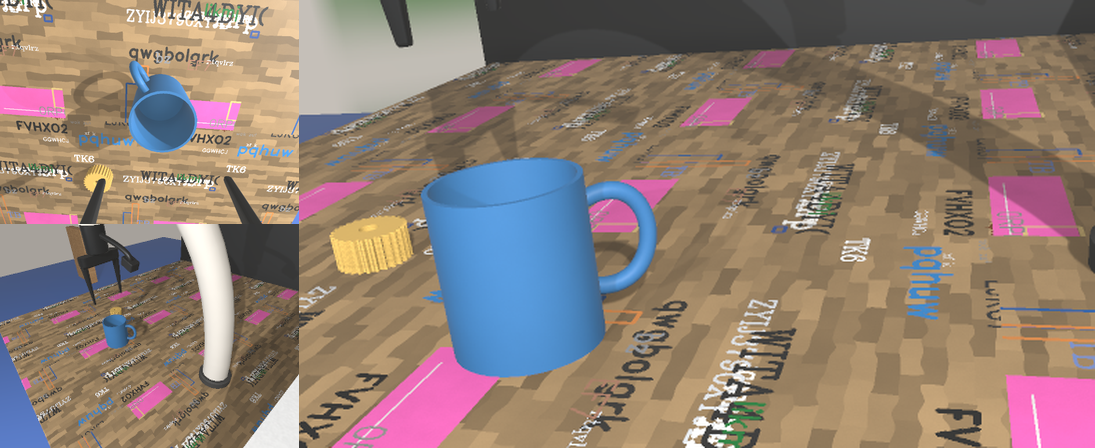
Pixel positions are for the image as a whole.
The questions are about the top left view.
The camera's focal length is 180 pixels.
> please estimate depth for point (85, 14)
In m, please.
0.258 metres
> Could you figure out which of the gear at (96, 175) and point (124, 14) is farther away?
The gear at (96, 175)
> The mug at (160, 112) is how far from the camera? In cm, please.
31.0 centimetres
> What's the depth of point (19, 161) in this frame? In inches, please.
14.2 inches
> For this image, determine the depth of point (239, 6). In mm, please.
251 millimetres
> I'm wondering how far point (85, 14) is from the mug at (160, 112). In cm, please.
18.1 centimetres
